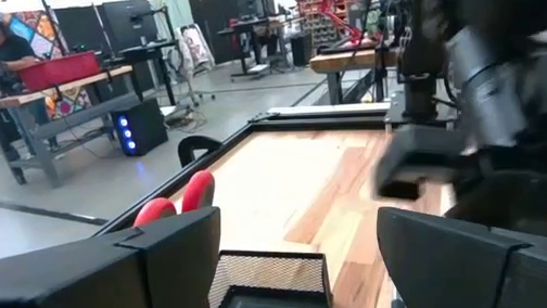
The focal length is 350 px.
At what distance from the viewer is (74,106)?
379.9 centimetres

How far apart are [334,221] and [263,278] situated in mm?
144

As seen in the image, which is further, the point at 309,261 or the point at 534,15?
the point at 309,261

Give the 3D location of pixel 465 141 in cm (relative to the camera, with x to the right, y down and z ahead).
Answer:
(9.1, -0.6, 16.6)

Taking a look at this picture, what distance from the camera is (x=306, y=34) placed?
5.15 m

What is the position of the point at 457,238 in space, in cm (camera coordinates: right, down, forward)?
(3.9, 1.8, 7.4)

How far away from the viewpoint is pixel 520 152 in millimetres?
158

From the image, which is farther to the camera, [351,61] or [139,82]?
[139,82]

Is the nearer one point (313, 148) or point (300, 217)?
point (300, 217)

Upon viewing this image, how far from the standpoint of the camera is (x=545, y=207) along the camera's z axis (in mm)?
165

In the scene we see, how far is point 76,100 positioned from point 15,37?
2.630 feet

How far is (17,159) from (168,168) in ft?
5.49

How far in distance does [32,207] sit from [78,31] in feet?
6.24

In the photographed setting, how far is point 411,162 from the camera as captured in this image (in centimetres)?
16.4

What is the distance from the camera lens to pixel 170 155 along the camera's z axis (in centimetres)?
347.7

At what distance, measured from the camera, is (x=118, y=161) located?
358.6 centimetres

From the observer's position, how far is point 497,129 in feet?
0.54

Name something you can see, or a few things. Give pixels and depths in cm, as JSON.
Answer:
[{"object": "organizer", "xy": [270, 303], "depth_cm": 33.5}]
